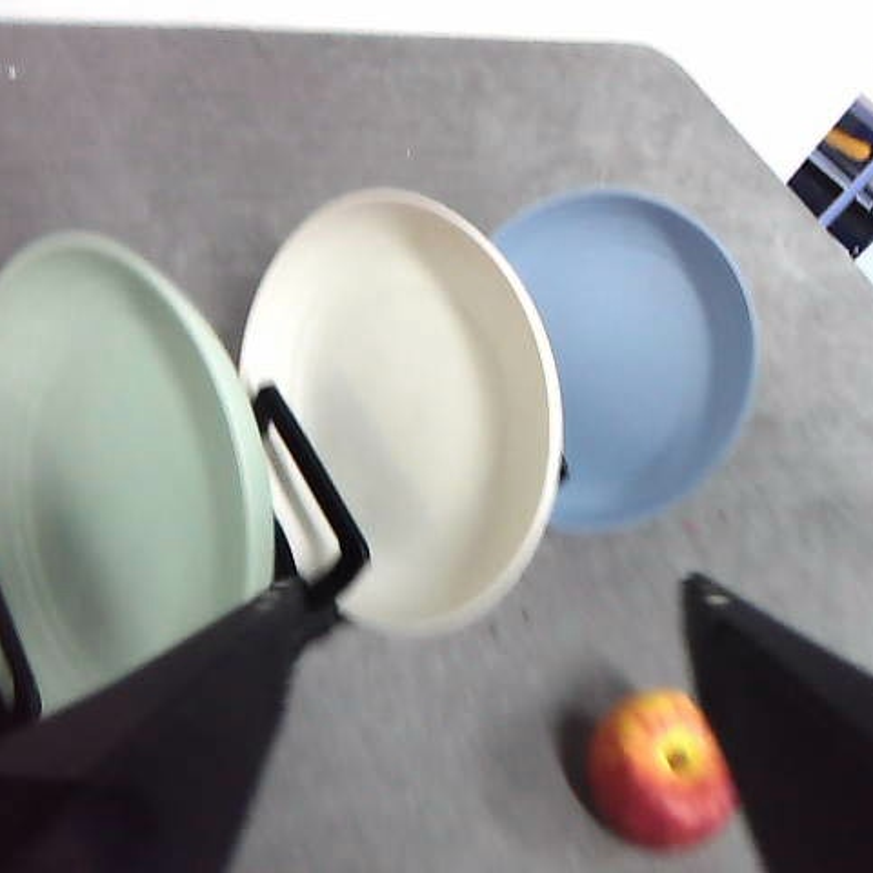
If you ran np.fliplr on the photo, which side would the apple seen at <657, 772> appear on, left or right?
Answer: Left.
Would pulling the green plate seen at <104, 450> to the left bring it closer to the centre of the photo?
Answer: No.
